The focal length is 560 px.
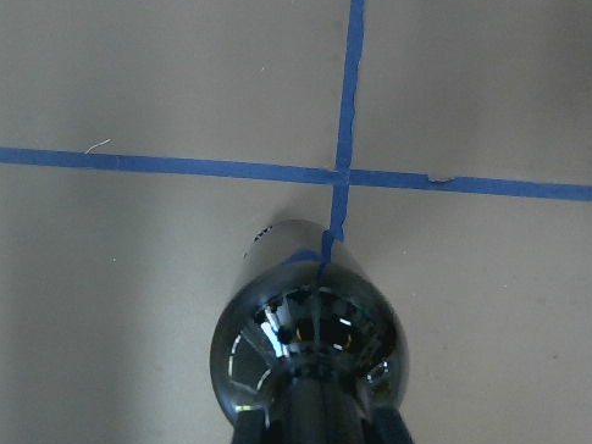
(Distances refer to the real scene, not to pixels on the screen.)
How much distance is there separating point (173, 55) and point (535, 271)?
269 millimetres

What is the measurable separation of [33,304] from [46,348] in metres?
0.031

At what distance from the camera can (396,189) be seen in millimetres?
362

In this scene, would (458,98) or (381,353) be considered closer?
(381,353)

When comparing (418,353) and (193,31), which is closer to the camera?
(193,31)

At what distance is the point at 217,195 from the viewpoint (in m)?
0.361

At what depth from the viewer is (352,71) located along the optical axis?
1.157 feet

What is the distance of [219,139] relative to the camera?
1.169ft

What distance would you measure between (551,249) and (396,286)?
0.103 m

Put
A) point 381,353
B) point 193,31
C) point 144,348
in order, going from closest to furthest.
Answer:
1. point 381,353
2. point 193,31
3. point 144,348

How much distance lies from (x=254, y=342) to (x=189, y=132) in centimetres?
19.8

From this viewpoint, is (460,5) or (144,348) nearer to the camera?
(460,5)

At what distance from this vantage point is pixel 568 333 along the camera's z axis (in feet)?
1.237

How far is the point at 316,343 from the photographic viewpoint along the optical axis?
183 mm

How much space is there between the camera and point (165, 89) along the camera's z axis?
0.352 metres

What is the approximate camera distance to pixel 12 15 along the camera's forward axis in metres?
0.344

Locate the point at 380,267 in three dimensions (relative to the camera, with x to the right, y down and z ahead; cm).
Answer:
(5.5, 3.0, 36.8)

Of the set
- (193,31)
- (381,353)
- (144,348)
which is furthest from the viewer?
(144,348)

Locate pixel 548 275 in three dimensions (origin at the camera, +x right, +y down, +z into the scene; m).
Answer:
(0.165, 0.035, 0.372)

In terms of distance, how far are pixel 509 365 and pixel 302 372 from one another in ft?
0.831

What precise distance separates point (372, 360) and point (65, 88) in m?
0.269

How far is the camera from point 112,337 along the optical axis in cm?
37.1

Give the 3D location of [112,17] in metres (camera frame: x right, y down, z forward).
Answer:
(-0.113, -0.126, 0.346)
